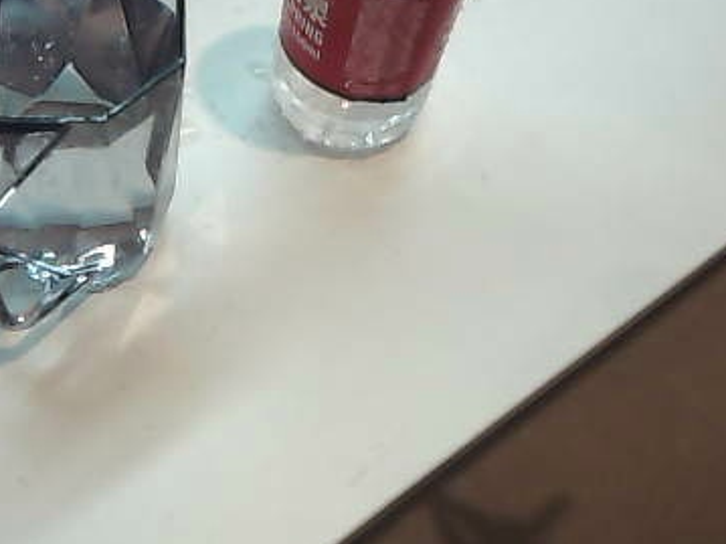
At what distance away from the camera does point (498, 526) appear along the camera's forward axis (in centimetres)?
89.2

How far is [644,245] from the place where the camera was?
15.19 inches

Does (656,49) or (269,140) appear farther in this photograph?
(656,49)

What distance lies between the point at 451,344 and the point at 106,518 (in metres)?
0.140

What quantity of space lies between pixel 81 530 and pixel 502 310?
0.174 metres

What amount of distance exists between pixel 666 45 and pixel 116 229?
0.283 m

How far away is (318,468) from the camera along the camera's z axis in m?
0.309

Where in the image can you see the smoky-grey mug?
[43,118]

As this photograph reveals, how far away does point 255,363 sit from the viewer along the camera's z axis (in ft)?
1.065

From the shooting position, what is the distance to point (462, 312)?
0.353m

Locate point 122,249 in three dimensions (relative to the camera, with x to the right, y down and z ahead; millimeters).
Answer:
(-83, -8, 310)

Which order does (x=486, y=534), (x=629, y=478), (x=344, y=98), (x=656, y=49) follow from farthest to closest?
1. (x=629, y=478)
2. (x=486, y=534)
3. (x=656, y=49)
4. (x=344, y=98)

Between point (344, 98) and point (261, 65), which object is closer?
point (344, 98)

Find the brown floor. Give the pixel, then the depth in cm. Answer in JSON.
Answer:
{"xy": [660, 532], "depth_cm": 92.3}

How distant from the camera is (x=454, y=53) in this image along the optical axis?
421 mm

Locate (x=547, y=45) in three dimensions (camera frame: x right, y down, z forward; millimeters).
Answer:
(83, -103, 435)

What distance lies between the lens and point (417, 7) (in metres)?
0.319

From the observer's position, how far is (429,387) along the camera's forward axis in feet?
1.096

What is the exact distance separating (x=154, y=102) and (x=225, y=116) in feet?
0.405
